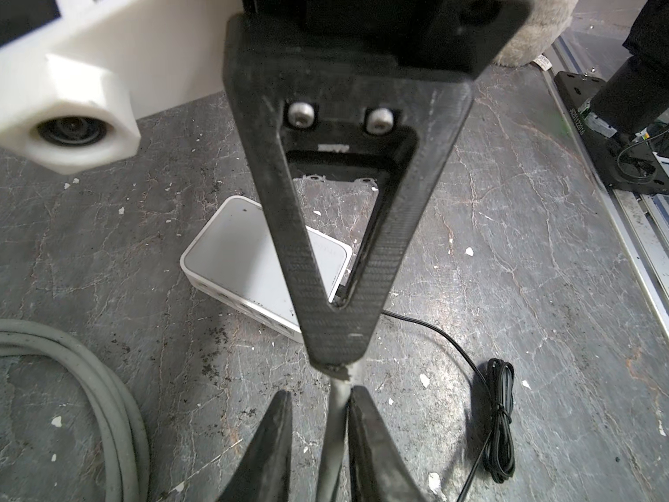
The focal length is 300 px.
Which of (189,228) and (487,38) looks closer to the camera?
(487,38)

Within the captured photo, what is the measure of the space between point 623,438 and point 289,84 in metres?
0.283

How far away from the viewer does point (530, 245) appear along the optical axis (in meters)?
0.274

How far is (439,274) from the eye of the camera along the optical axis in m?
0.245

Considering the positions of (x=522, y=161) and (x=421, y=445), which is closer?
(x=421, y=445)

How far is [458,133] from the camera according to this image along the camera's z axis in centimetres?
7.9

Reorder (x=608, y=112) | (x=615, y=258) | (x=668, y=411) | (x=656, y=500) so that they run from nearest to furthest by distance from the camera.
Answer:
(x=656, y=500) → (x=668, y=411) → (x=615, y=258) → (x=608, y=112)

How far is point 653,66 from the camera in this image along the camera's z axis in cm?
30.8

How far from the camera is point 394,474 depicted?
64 millimetres

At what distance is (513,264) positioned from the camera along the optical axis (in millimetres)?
261

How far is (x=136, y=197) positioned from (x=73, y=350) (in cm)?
11.6

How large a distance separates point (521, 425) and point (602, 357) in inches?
3.53

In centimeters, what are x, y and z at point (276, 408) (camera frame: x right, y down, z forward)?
(-1.6, 4.1, 8.3)

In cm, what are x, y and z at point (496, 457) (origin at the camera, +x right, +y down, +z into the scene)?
(8.8, 10.5, 17.0)

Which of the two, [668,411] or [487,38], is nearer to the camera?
[487,38]

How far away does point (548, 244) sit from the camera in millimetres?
278

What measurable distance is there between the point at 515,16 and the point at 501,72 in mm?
449

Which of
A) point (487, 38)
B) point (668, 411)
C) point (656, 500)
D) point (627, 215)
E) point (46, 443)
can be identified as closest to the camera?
point (487, 38)

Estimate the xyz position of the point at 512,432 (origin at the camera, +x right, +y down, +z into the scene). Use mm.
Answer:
(112, 107, 197)

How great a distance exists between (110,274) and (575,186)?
0.439m

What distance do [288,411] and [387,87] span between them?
87 mm

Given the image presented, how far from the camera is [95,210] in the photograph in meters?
0.225

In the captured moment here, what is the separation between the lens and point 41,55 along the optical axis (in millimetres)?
72
